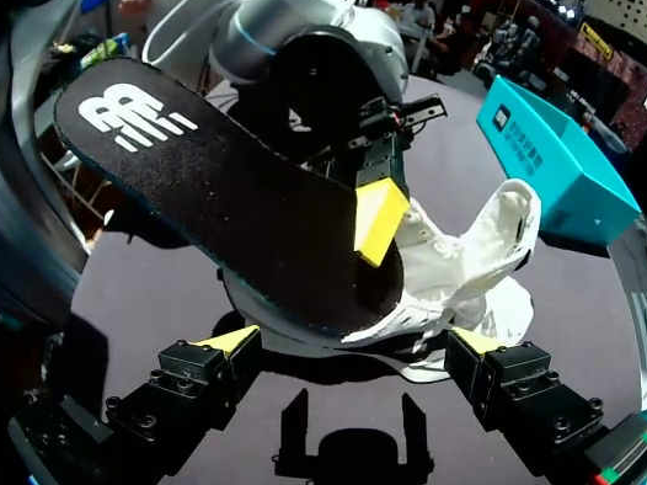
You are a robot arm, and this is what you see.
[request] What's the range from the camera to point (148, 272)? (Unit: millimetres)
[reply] approx. 242 mm
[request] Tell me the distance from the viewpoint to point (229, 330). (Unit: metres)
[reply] approx. 0.221 m
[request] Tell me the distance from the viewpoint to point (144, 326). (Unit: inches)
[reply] approx. 8.2 in
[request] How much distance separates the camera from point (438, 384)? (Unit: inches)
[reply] approx. 8.0 in
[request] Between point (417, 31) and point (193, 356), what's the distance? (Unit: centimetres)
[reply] approx. 268.6 cm
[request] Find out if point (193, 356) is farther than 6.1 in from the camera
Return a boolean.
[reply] false
